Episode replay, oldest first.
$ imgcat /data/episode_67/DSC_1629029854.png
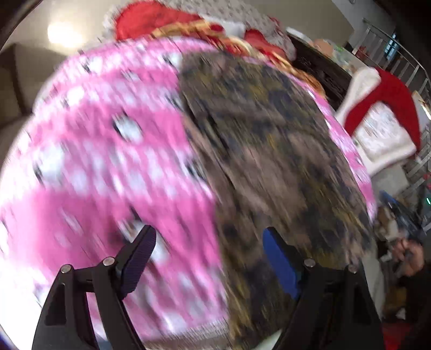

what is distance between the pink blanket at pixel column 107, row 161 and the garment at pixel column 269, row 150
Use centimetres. 22.3
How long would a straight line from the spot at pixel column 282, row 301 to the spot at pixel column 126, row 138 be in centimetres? 26.7
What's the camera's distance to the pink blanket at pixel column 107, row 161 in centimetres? 15.3
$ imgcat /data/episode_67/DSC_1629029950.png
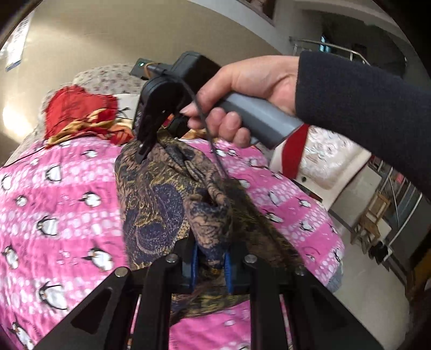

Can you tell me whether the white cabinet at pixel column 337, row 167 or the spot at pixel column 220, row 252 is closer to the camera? spot at pixel column 220, row 252
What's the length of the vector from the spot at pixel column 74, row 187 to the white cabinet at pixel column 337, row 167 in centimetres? 90.4
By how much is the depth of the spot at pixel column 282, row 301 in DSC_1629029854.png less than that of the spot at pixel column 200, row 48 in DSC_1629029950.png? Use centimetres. 100.0
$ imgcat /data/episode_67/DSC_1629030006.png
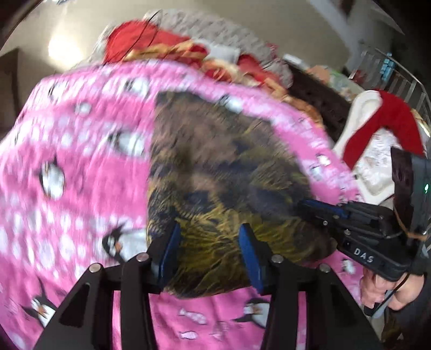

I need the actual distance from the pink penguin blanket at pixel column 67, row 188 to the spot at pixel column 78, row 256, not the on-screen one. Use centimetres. 7.0
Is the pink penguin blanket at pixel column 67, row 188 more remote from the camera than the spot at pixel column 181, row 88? no
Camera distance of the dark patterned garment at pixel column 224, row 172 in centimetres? 17.5
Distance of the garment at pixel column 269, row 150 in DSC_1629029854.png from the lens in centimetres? 24.1
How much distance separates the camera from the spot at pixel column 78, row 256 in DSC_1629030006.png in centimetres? 9.5
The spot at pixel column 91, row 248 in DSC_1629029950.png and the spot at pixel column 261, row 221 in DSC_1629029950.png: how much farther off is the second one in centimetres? 11.8
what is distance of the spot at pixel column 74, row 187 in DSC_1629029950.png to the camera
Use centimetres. 27.1
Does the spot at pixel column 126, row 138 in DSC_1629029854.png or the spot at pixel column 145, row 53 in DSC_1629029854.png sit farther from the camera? spot at pixel column 145, row 53 in DSC_1629029854.png
